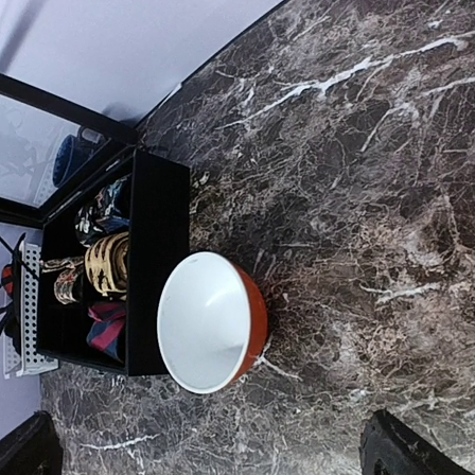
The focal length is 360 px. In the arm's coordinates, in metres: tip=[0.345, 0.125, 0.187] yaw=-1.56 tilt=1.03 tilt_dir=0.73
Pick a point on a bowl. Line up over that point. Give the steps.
Bowl: at (211, 308)
Where the gripper would land: (409, 373)
Offset right in the picture ≈ -0.173 m
Offset up in the picture ≈ 0.062 m
Picture right, in the arm's axes = (cos(yaw), sin(yaw)) = (cos(-1.56), sin(-1.56)) = (0.011, -1.000)
Picture up, in the arm's axes = (-sin(yaw), cos(yaw)) = (1.000, 0.011)
Move = offset right × picture right + offset up × picture up = -0.173 × (0.011, -1.000) + 0.062 × (1.000, 0.011) = (0.060, 0.174) m
Target = tip + move = (0.345, 0.125) + (0.060, 0.174) = (0.405, 0.299) m
Length of the move = √(0.060² + 0.174²) = 0.184 m
Lined up already (within 0.02 m)? 0.184 ≥ 0.02, so no
